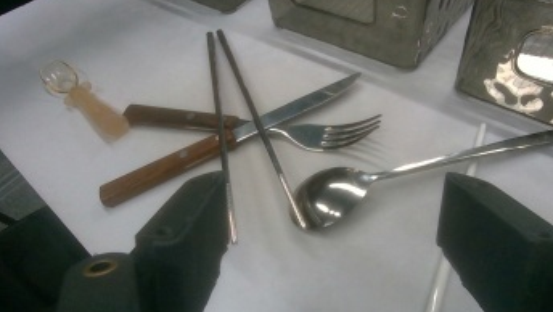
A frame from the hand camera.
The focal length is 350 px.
Along the viewing direction, how far away is the surface at (x=346, y=240) in centimeters?

19.6

need distance the surface at (x=385, y=89) to the surface at (x=521, y=269)
Measure in centimeters.

21.7

What distance separates the surface at (x=176, y=269) from the camera in centimeters?

6.7

Give me the range from the camera to the surface at (x=8, y=240). Measure in centimeters.

36.8

Camera-to-surface at (x=521, y=269) range in centimeters?

6.4

Work out whether the surface at (x=385, y=89) or the surface at (x=251, y=193) is the more distant one.

surface at (x=385, y=89)

Depth estimate for the surface at (x=306, y=76), please. Measure in centimeters.

29.2

Checking: how far is the surface at (x=176, y=269) from the surface at (x=346, y=240) in centimeters?

14.4

